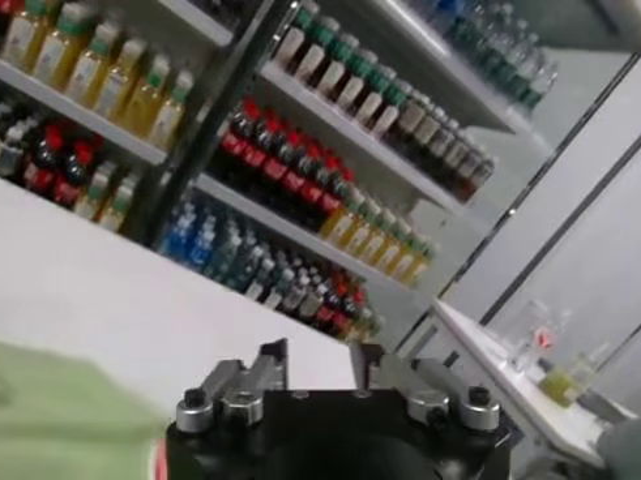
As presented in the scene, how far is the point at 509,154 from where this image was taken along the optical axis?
1.546 m

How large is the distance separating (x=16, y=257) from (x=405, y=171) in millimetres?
1194

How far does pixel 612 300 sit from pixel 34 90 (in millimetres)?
3174

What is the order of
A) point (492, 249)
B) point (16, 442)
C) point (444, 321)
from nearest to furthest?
point (16, 442) < point (444, 321) < point (492, 249)

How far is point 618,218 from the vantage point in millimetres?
2482

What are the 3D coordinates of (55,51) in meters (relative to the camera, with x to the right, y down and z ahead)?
(-0.635, -0.451, 0.995)

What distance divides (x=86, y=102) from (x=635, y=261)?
2992 millimetres

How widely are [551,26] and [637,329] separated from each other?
232.3cm

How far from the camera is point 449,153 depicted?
145.5cm

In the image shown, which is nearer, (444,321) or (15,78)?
(15,78)

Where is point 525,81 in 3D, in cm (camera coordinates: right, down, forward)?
(66.4, -51.5, 143.9)

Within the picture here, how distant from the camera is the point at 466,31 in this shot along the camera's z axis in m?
1.320

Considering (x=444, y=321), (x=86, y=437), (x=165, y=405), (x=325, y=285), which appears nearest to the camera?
(x=86, y=437)

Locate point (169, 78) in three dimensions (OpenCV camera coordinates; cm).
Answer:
(-41.1, -43.6, 114.7)

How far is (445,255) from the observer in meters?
1.581

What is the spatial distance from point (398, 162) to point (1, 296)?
1197 millimetres

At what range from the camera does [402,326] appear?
1622 mm

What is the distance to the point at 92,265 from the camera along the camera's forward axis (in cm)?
41.0

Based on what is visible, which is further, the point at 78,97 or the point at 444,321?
the point at 444,321

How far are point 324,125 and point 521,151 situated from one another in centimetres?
68.3

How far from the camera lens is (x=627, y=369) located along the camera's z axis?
2.980m

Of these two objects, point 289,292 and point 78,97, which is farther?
point 289,292

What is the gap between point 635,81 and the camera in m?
2.144
